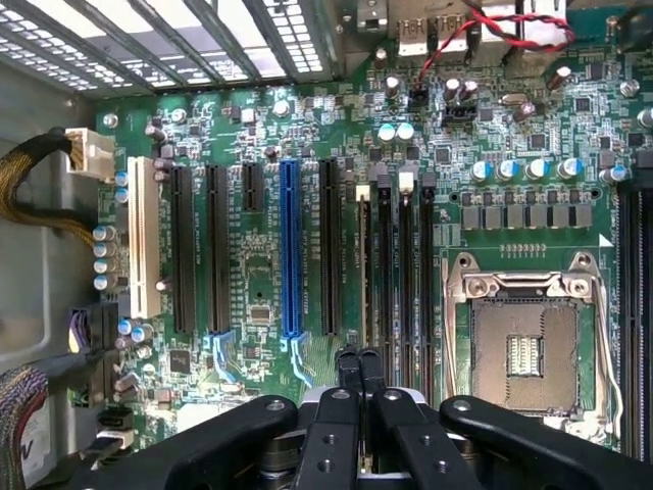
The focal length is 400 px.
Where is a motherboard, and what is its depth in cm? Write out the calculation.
Position in the image: (430, 224)
Edges: (97, 229), (618, 229)
Size in pixels = 618 − 97 = 521 px
Real size ≈ 26.9 cm
Depth = focal length × real size / size in pixels = 400 × 26.9 / 521 = 20.7 cm
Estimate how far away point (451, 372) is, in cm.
20.0
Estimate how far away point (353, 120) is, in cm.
20.9
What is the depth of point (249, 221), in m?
0.22
